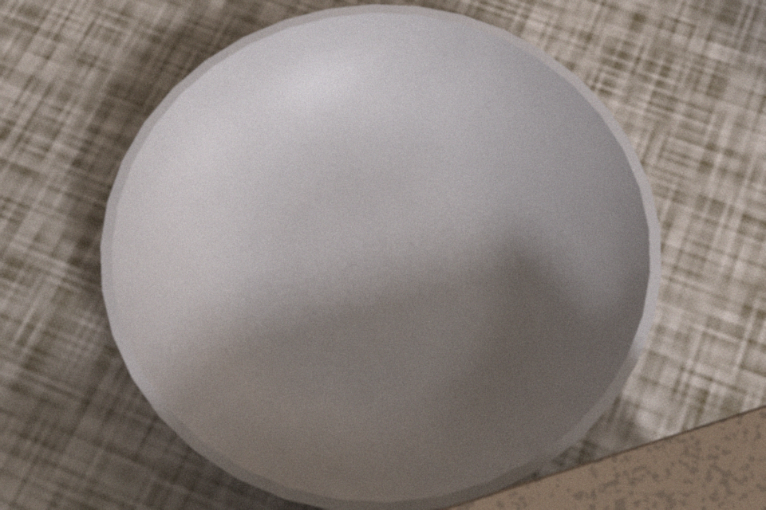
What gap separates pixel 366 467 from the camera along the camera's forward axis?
1.160 feet

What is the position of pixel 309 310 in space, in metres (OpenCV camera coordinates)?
(-0.021, 0.016, 0.383)

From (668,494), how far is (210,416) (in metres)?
0.130

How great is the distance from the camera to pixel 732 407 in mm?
375

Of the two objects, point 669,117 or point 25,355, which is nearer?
point 25,355

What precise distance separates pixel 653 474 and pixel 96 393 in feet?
0.553

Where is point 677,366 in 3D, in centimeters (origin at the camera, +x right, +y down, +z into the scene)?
(8.2, 3.1, 38.0)

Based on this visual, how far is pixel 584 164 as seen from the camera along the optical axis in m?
0.385

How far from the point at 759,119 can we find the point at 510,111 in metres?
0.079

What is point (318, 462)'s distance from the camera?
0.353 meters

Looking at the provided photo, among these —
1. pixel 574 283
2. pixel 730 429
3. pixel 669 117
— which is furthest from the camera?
pixel 669 117

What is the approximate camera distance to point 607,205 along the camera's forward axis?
0.379 metres

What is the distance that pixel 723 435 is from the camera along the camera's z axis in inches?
11.01

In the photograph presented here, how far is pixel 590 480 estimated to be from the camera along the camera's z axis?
0.276m

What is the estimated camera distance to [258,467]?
1.125 ft

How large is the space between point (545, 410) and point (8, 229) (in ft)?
0.542

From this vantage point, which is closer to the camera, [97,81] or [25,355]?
[25,355]

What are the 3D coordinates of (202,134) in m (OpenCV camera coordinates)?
(-0.052, -0.035, 0.390)

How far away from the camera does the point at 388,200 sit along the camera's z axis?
1.303 ft

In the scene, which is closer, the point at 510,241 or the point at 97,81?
the point at 510,241

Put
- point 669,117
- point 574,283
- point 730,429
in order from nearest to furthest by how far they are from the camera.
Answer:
point 730,429
point 574,283
point 669,117

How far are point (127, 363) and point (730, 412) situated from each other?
0.539 ft
